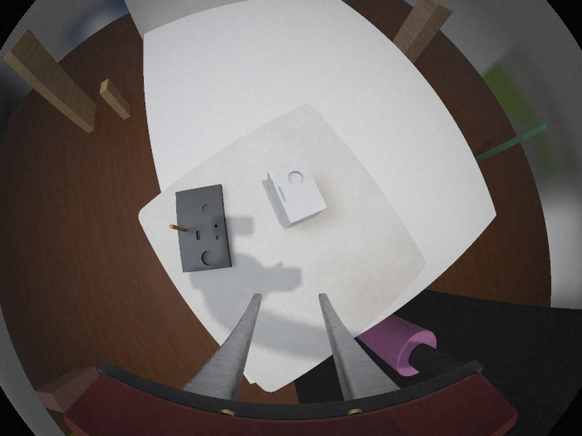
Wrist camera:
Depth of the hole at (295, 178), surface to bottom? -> Approx. 0.6 cm
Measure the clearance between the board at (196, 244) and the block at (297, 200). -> Approx. 6.3 cm
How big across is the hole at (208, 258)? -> Approx. 2.0 cm
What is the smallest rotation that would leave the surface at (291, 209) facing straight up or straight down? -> Approx. 1°
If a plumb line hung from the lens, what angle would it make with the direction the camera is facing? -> Approx. 11°
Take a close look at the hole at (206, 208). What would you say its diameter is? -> Approx. 1.1 cm
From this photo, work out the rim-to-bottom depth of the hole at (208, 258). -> Approx. 0.8 cm
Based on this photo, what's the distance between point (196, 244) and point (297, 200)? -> Approx. 14.7 cm
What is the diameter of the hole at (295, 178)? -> Approx. 1.7 cm
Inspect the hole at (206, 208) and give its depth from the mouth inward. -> Approx. 0.3 cm
